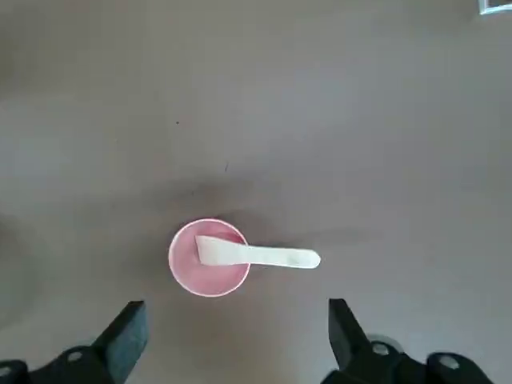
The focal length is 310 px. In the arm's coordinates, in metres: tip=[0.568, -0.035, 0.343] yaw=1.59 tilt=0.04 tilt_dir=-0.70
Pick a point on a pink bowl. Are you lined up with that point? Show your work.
Pink bowl: pixel (203, 280)
Going straight down, the gripper lands at: (257, 196)
Offset right in the picture ~ -0.083 m
Offset up in the picture ~ -0.123 m
Picture right, in the arm's axes = (cos(yaw), sin(yaw)) = (cos(1.59), sin(1.59)) = (-0.019, 1.000)
Picture up, in the arm's axes = (-sin(yaw), cos(yaw)) = (-1.000, -0.019)
Move = offset right * picture right + offset up * picture up = -0.083 * (-0.019, 1.000) + (-0.123) * (-1.000, -0.019) = (0.125, -0.081) m
Target = tip + move = (0.568, -0.035) + (0.125, -0.081) = (0.693, -0.116) m
Distance to move = sqrt(0.125**2 + (-0.081)**2) = 0.149 m
Lined up (within 0.02 m)? 0.149 >= 0.02, so no
